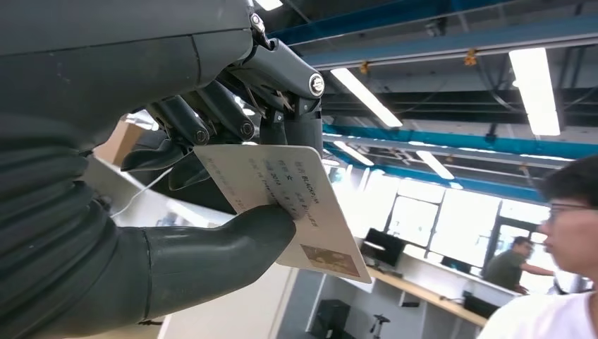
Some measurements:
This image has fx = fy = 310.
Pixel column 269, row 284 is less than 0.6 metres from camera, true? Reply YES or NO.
YES

